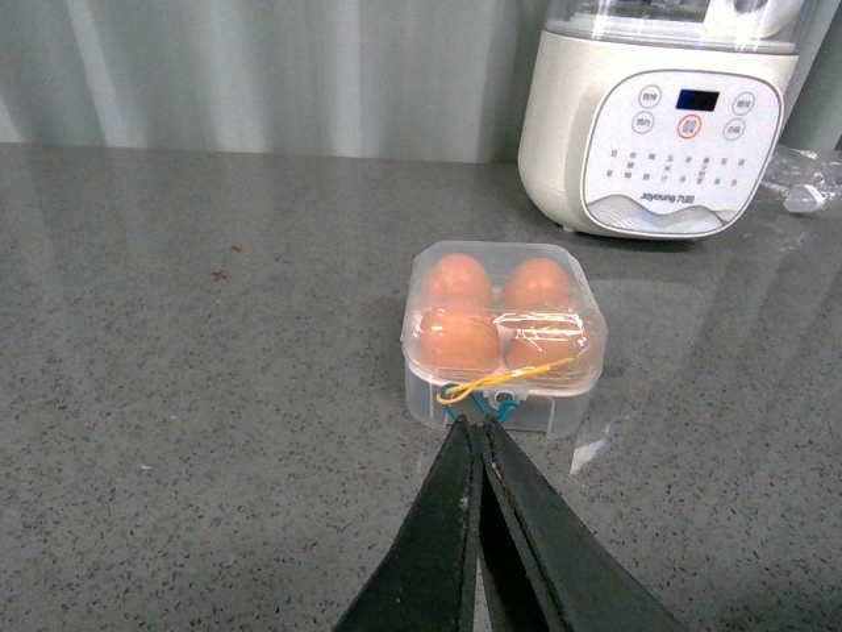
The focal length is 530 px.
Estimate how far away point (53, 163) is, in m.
0.62
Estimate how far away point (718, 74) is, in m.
0.38
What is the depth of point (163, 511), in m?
0.21
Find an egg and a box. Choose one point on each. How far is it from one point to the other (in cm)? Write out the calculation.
Egg: pixel (454, 341), depth ≈ 24.6 cm
Box: pixel (501, 315), depth ≈ 25.5 cm
Difference in the image plane ≈ 2.7 cm
Depth difference = 25.5 - 24.6 = 0.9 cm
Distance = √(difference in the image plane² + depth difference²) = √(2.7² + 0.9²) = 2.8 cm
